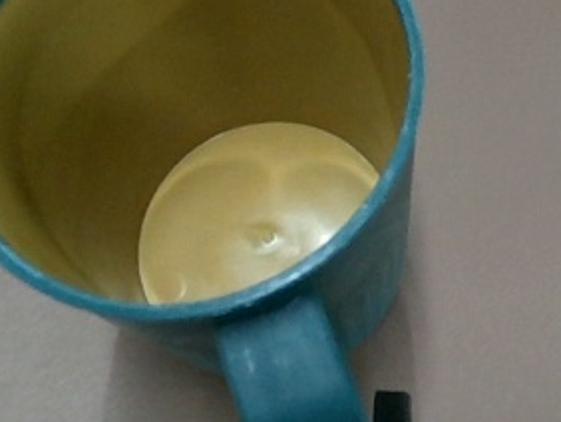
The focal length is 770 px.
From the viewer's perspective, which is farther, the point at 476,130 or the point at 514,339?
the point at 476,130

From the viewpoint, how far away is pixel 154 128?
0.186 meters

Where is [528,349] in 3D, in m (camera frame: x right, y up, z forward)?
(0.072, -0.040, 0.219)

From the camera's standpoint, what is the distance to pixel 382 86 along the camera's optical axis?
0.168 metres

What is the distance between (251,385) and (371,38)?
0.077 meters

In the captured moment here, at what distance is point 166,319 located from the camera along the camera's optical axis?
0.110 metres

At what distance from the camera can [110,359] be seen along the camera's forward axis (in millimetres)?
208

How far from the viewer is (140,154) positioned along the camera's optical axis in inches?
7.37

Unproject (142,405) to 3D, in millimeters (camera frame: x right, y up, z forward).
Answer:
(-34, -48, 203)

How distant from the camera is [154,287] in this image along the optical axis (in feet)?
0.637

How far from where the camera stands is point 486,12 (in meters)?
0.291

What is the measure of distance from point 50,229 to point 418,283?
0.113m

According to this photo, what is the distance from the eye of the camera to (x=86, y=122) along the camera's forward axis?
16.6cm

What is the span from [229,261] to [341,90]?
1.95 inches

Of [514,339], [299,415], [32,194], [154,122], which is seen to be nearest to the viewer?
[299,415]

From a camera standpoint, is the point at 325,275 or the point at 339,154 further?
the point at 339,154

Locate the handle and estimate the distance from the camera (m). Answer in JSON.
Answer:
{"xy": [297, 395], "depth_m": 0.114}

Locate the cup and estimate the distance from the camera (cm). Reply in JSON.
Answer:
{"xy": [182, 106], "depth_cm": 18.8}

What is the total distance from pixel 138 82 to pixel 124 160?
0.020 meters
